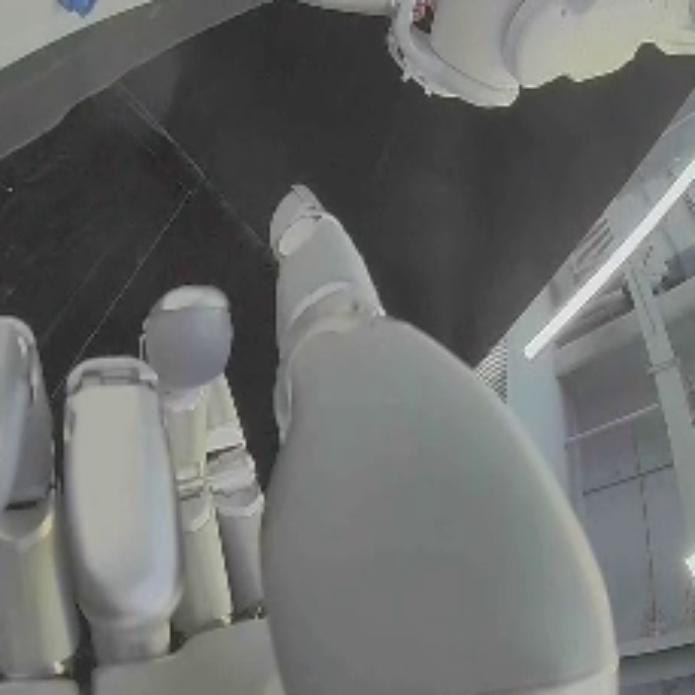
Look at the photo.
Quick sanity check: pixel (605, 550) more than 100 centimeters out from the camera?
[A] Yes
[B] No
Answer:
A
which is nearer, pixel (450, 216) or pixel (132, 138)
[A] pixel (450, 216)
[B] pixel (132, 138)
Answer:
B
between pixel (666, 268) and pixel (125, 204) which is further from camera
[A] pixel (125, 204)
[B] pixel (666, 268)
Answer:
B
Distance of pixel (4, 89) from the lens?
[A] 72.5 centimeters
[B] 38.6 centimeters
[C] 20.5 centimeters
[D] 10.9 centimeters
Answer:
C
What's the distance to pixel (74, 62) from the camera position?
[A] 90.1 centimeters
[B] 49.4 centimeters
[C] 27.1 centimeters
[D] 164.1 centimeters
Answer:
C
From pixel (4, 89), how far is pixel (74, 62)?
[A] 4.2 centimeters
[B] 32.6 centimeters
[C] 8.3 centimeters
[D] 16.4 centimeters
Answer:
C
